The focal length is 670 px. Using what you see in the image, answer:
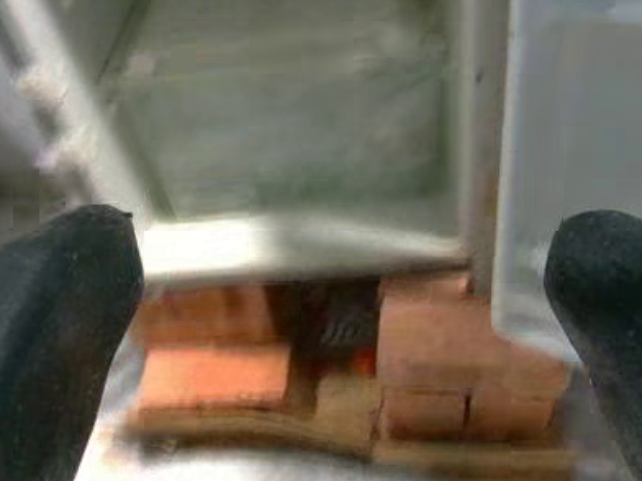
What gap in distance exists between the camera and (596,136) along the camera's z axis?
439mm

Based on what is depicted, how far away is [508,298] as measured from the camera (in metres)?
0.58

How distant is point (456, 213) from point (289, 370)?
0.30 meters

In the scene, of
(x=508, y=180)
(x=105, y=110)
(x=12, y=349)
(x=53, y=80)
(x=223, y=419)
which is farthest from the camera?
(x=223, y=419)

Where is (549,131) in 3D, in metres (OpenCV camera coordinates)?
(0.155, -0.074, 0.450)

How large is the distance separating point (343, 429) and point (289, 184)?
324 mm

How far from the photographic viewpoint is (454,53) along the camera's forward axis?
0.61 m

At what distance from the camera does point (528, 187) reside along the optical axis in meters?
0.49

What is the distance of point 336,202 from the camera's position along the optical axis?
832 mm

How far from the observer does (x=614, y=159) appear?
1.466 feet

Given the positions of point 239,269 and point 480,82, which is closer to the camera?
point 480,82

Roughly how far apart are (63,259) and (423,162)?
0.74m

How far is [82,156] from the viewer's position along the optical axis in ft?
2.16

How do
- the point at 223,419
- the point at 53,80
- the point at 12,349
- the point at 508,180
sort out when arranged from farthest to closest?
1. the point at 223,419
2. the point at 53,80
3. the point at 508,180
4. the point at 12,349

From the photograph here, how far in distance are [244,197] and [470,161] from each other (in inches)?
11.75

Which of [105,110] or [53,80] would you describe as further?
[105,110]

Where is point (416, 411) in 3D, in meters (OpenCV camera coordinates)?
(0.111, 0.199, 0.786)

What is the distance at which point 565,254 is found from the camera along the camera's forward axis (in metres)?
0.10

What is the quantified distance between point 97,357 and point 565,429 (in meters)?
0.86

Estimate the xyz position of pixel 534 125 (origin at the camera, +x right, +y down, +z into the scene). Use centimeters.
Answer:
(14.5, -7.9, 45.0)

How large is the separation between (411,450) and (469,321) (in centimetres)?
17.2

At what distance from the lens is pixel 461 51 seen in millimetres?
566

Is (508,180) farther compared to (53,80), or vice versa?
(53,80)
